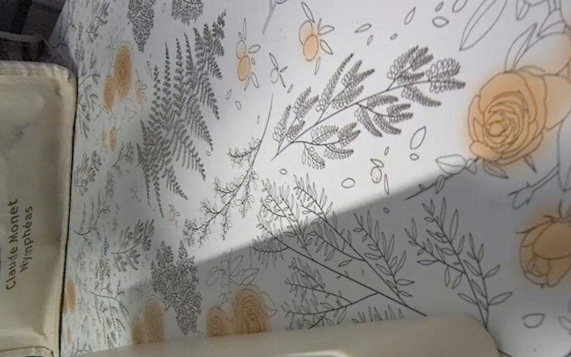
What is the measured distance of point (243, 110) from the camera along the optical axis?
0.257 metres

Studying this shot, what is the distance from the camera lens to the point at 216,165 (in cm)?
28.0

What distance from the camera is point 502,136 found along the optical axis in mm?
126

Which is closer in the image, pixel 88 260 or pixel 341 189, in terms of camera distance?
pixel 341 189

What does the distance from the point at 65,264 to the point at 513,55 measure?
58.2cm

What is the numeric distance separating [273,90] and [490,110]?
125 mm

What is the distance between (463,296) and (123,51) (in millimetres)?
361

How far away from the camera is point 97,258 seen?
0.484m

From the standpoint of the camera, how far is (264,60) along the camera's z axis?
0.785 feet

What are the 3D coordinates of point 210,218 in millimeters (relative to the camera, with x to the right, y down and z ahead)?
(-43, 25, 286)

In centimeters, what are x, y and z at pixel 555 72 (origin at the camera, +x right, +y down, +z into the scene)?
(7.6, -2.9, 11.4)

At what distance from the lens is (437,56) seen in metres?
0.149

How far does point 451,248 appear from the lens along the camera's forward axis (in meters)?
0.139

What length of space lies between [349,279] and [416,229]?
0.042 metres

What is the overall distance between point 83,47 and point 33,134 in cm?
10.1

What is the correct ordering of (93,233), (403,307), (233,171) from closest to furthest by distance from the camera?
1. (403,307)
2. (233,171)
3. (93,233)

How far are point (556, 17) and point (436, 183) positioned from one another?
58mm

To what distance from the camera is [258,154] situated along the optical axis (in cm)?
24.2

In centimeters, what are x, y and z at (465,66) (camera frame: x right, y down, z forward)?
(5.9, -3.4, 13.9)

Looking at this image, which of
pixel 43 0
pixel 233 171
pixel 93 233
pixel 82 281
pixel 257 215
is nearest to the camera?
pixel 257 215

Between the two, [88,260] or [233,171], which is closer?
[233,171]

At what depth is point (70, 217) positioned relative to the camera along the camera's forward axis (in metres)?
0.571

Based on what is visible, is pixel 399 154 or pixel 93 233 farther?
pixel 93 233
